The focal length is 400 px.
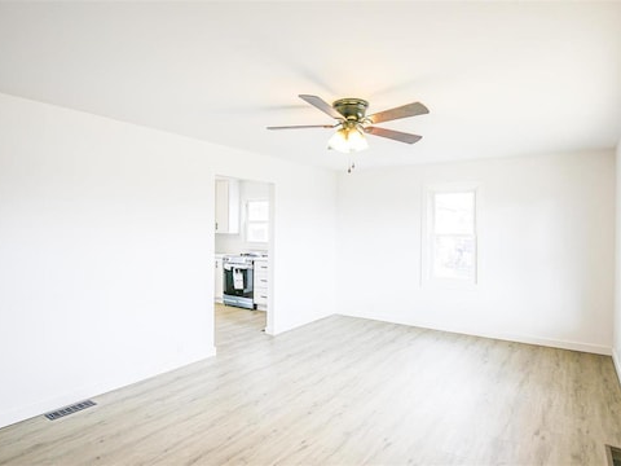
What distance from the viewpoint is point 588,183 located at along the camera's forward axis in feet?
15.5

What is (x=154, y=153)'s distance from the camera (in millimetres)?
3917

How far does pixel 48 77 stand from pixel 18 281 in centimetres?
151

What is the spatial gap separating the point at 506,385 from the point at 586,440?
0.99 meters

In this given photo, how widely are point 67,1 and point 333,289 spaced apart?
554 cm

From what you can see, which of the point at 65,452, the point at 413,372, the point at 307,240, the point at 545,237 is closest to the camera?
the point at 65,452

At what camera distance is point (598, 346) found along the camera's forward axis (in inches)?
185

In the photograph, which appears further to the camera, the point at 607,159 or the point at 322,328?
the point at 322,328

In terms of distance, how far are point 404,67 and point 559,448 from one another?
2688 millimetres

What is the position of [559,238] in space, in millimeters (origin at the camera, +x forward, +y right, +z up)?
(4908, 3056, -72)

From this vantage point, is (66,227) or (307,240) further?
(307,240)

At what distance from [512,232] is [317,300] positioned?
2.97 m

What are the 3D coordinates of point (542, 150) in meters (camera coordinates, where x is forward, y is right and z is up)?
(4.76, 2.76, 0.98)

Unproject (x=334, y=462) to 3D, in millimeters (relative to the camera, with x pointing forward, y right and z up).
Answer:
(2531, 151, -1451)

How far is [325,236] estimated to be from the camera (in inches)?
256

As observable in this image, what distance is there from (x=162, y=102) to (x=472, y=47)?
2227mm

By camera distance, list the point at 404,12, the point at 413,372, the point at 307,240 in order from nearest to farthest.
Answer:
the point at 404,12 → the point at 413,372 → the point at 307,240

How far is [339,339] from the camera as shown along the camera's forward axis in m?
5.26

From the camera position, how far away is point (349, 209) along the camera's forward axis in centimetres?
661

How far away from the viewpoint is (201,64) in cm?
236

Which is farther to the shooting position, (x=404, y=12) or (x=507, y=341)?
(x=507, y=341)

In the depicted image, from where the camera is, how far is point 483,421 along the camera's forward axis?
306 centimetres

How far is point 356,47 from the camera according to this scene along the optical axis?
6.89 ft
